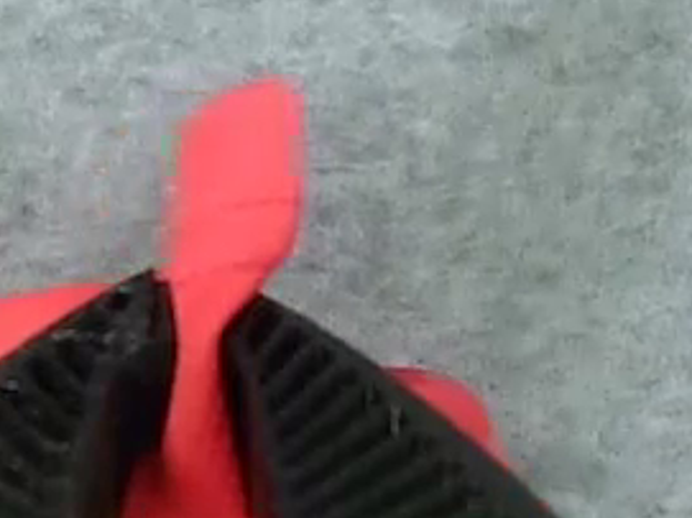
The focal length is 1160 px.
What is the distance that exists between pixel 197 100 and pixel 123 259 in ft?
0.129

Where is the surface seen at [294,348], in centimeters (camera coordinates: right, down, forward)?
(-0.6, 1.0, 13.1)

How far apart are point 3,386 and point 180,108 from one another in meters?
0.152

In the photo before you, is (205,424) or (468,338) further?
(468,338)

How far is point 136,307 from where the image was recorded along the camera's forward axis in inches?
5.32

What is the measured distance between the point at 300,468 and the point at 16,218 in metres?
0.164

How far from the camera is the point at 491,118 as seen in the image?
0.878ft

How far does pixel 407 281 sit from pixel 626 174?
56mm

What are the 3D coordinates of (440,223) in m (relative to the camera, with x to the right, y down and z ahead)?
(0.021, -0.008, 0.266)

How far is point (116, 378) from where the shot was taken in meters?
0.120

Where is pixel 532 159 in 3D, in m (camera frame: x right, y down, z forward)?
(0.043, -0.023, 0.269)

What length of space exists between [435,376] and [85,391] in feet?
0.437

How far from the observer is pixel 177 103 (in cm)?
25.9

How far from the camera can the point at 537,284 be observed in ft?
0.884

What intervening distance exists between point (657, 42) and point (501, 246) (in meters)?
0.060

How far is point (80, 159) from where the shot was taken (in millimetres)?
256

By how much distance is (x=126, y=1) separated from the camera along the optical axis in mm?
257

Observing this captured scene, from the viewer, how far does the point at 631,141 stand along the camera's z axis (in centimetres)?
27.2

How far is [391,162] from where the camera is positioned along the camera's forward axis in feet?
0.869
